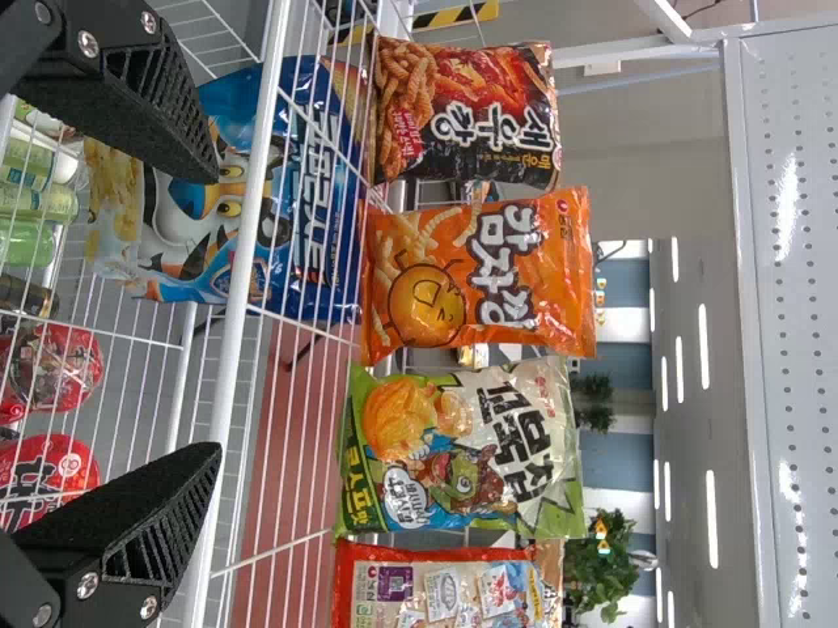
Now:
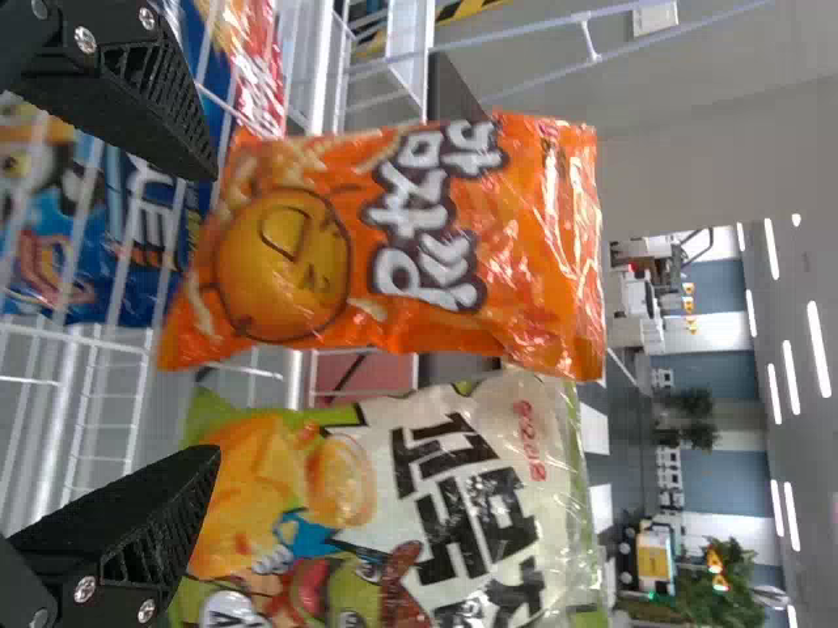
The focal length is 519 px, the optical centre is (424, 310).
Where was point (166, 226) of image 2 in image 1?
[321, 256]
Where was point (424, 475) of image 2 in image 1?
[496, 412]
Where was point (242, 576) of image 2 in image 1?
[404, 460]
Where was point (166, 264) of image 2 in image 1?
[320, 281]
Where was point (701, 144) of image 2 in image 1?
[628, 174]
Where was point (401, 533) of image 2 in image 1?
[486, 440]
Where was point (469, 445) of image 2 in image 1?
[516, 398]
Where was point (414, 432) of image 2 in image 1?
[488, 390]
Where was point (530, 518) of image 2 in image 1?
[548, 435]
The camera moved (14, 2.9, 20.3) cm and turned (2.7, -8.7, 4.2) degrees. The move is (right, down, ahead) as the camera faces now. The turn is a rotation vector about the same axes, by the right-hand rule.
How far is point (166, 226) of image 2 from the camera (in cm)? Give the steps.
Match in image 1: (321, 256)
Lens distortion: small
Without the rotation = (321, 256) rotated by (-2.7, 8.7, -4.2) degrees = (399, 286)
Shift in x = 399 − 166 = 233 px
Pixels from centre = 399 − 424 = -25 px
Depth = (focal length × move right − pixels from centre × move ahead) ÷ shift = (519 × 14 − (-25) × 20.3) ÷ 233 = (7266 − (-507.5)) ÷ 233 = 7773.5 ÷ 233 = 33.4 cm
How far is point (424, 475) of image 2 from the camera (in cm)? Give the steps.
Match in image 1: (496, 412)
Lens distortion: small
Without the rotation = (496, 412) rotated by (-2.7, 8.7, -4.2) degrees = (589, 433)
Shift in x = 589 − 424 = 165 px
Pixels from centre = 589 − 424 = 165 px
Depth = (focal length × move right − pixels from centre × move ahead) ÷ shift = (519 × 14 − 165 × 20.3) ÷ 165 = (7266 − 3349.5) ÷ 165 = 3916.5 ÷ 165 = 23.7 cm
